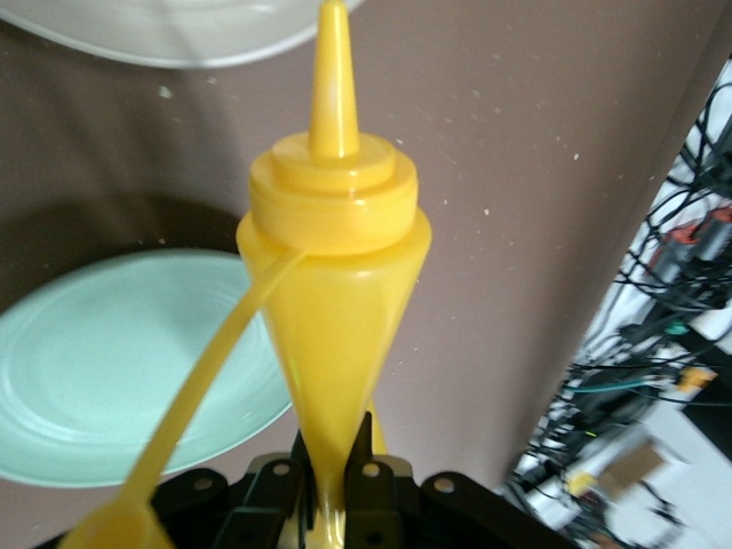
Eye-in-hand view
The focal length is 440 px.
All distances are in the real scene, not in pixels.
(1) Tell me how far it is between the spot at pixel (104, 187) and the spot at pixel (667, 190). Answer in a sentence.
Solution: Going straight from the spot at pixel (104, 187) to the spot at pixel (667, 190) covers 0.545 meters.
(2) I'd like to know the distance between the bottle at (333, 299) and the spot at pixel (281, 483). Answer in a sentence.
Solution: The bottle at (333, 299) and the spot at pixel (281, 483) sit about 0.051 meters from each other.
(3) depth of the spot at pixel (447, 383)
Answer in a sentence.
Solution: By my estimate, the spot at pixel (447, 383) is 0.525 meters from the camera.
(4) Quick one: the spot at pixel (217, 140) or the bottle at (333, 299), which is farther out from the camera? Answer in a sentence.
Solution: Of the bottle at (333, 299) and the spot at pixel (217, 140), the more distant from the viewpoint is the spot at pixel (217, 140).
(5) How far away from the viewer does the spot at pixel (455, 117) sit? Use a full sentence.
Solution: The distance between the camera and the spot at pixel (455, 117) comes out to 0.271 meters.
